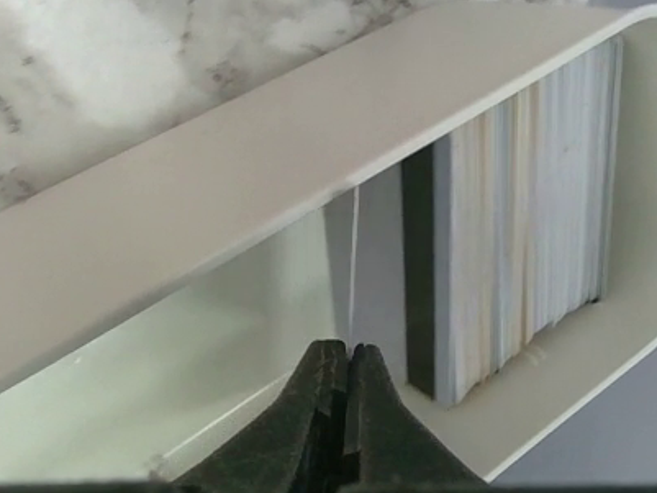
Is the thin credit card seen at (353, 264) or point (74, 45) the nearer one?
It looks like point (74, 45) is nearer.
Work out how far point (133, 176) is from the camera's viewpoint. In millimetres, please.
About 173 millimetres.
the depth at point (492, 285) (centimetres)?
I'd say 19.8 centimetres.
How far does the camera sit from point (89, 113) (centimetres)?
Around 18.3 centimetres.
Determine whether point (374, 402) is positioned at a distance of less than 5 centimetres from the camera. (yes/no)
No.
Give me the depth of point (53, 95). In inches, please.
About 7.0 inches.
